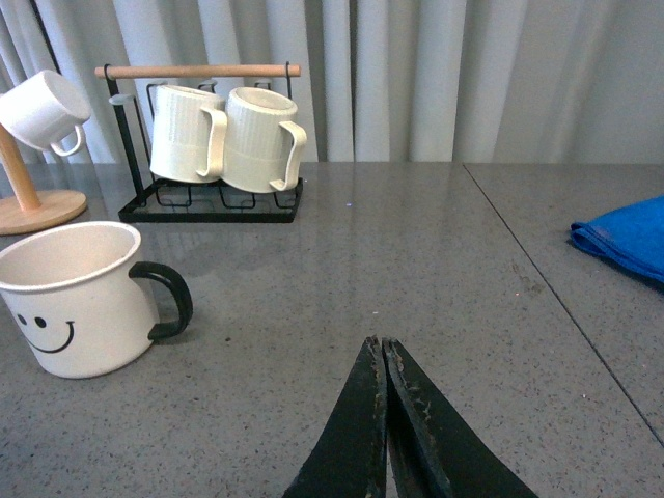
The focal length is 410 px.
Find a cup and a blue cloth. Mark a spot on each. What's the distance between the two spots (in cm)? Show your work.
Cup: at (78, 299), depth ≈ 26.2 cm
Blue cloth: at (627, 240), depth ≈ 42.0 cm
Gap across the image ≈ 46.7 cm
Depth gap = 42.0 - 26.2 = 15.8 cm
Straight-line distance = √(gap across the image² + depth gap²) = √(46.7² + 15.8²) = 49.3 cm
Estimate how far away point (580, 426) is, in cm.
26.2
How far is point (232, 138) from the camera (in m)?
0.45
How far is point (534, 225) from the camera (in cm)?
50.8
